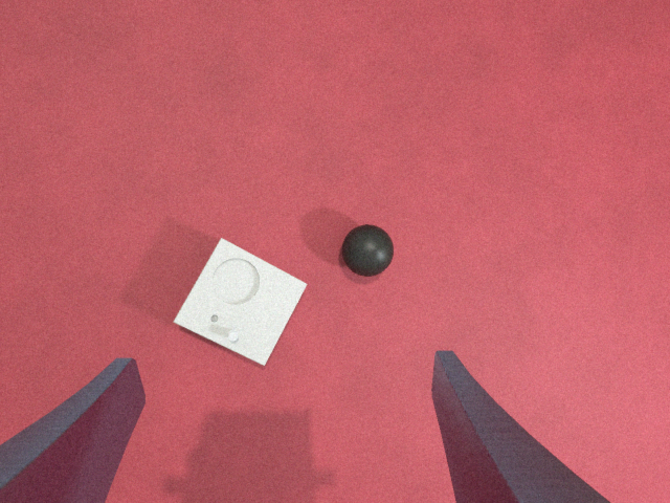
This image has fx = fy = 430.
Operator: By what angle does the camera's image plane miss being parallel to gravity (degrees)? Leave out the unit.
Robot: 75
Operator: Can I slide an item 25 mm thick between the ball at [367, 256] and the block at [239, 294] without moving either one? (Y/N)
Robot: Y
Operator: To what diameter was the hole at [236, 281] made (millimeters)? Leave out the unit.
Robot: 33
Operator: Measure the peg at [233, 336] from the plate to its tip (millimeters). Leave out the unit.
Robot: 11
